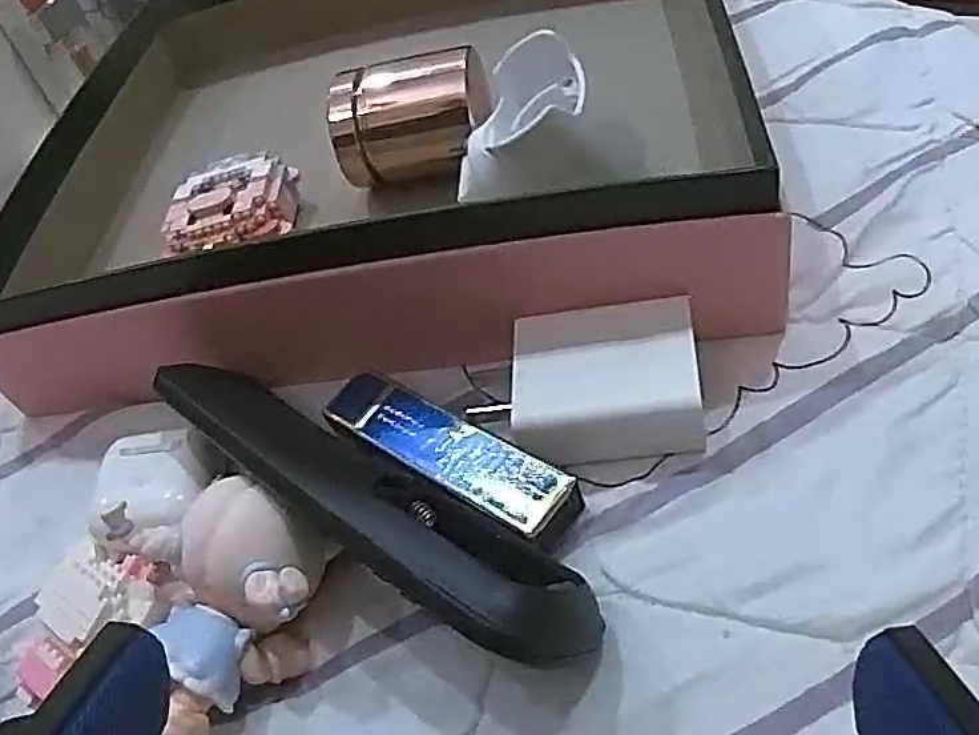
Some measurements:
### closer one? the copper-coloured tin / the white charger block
white charger block

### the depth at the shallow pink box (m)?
0.229

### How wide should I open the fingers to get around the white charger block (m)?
0.049

